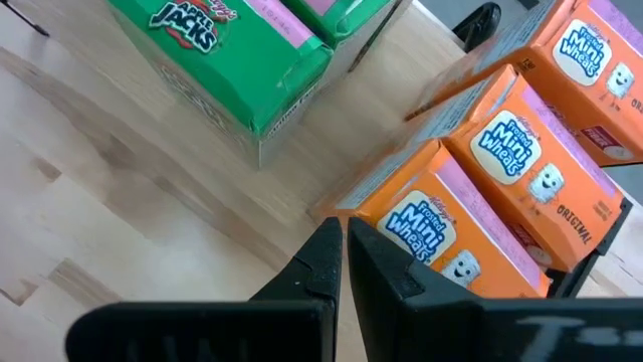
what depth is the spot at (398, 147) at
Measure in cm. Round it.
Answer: 16cm
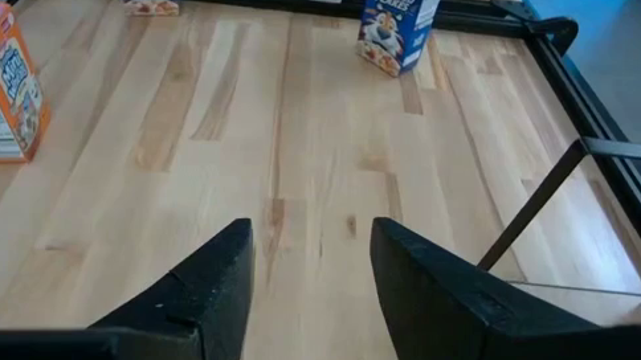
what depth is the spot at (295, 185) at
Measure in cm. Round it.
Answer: 41cm
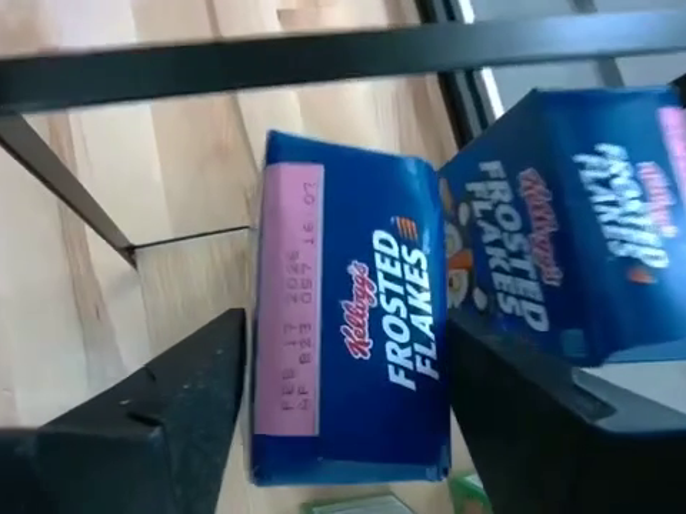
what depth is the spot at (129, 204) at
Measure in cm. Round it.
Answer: 25cm
